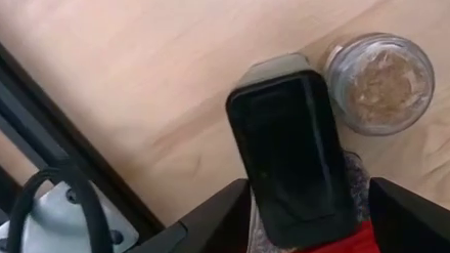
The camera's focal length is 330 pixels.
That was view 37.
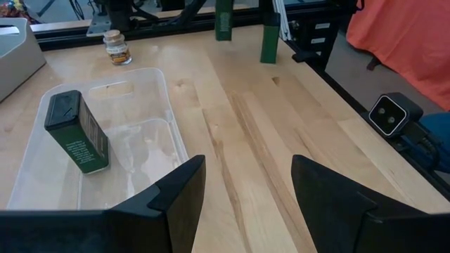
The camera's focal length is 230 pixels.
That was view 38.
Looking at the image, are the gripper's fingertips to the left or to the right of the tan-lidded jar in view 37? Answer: left
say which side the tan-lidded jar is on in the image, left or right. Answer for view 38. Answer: left
